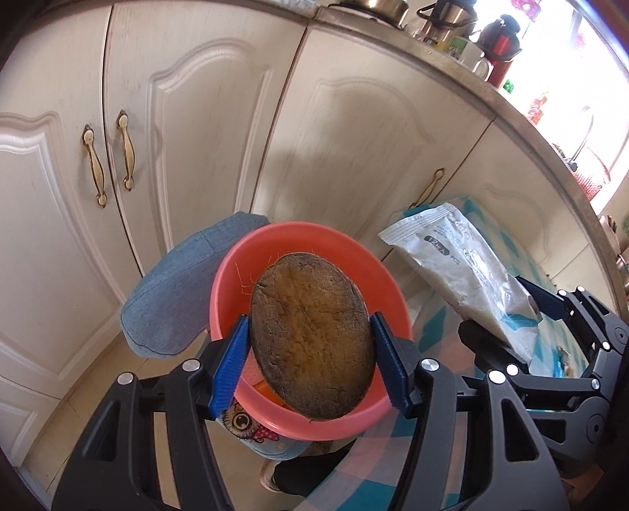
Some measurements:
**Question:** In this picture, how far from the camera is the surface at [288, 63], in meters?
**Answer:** Close to 0.401 m.

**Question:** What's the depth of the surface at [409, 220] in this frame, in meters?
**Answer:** 0.148 m.

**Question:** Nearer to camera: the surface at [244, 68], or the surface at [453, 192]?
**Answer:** The closer one is the surface at [244, 68].

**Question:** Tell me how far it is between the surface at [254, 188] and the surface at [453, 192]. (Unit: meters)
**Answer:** ~0.548 m

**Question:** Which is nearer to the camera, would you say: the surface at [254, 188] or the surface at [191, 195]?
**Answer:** Going with the surface at [191, 195].

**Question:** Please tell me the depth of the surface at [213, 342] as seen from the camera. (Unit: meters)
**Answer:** Depth: 0.093 m.

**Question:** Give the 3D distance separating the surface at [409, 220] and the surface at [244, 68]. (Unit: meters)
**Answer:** Best guess: 0.404 m.

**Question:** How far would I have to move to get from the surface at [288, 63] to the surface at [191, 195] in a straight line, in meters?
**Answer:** 0.361 m

